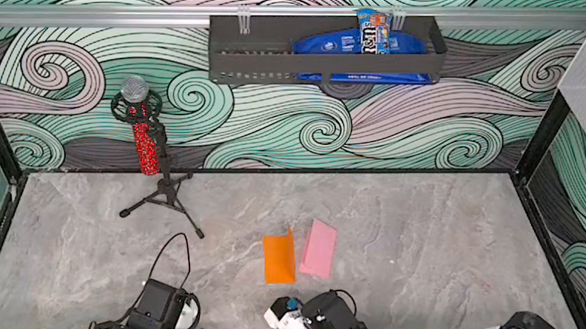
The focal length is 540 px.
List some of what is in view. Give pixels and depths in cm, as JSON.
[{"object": "orange square paper", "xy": [279, 256], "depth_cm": 107.7}, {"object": "microphone on tripod", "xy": [137, 105], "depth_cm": 100.9}, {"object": "blue snack packet", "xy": [372, 34], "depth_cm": 91.9}]
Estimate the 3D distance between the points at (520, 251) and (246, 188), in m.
0.583
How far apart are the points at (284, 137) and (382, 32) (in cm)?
35.7
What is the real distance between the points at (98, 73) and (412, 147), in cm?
70.8
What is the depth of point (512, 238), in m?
1.120
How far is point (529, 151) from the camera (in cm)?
122.4
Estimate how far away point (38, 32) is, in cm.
101.7
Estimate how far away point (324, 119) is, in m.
1.181
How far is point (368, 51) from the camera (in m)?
0.907
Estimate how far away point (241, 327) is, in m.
0.983
